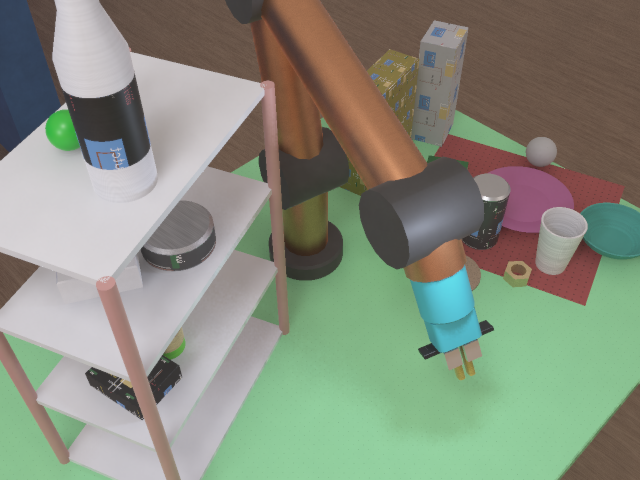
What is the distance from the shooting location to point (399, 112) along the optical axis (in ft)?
4.203

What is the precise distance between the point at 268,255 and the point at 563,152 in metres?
1.954

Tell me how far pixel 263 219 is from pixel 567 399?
585mm

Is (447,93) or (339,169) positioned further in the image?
(447,93)

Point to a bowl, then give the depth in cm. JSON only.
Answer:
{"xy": [613, 230], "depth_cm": 124.4}

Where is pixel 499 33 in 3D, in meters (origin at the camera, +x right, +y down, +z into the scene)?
(0.865, -0.995, 3.439)

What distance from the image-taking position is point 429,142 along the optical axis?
1415 millimetres

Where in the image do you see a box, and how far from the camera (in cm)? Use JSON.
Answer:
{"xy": [438, 81], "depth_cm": 131.1}

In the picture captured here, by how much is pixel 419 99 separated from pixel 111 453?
2.715ft

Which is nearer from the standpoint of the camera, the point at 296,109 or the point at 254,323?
the point at 296,109

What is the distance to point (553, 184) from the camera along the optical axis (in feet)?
4.309

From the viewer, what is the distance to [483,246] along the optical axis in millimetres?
1207

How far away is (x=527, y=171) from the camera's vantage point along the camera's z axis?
1337 millimetres

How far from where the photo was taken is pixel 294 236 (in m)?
1.138

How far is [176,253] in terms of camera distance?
76.5 centimetres

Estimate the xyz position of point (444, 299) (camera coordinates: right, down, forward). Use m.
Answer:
(0.141, 0.068, 0.810)

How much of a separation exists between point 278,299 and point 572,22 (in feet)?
9.901

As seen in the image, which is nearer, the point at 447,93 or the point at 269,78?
the point at 269,78

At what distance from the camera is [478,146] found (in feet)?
4.631
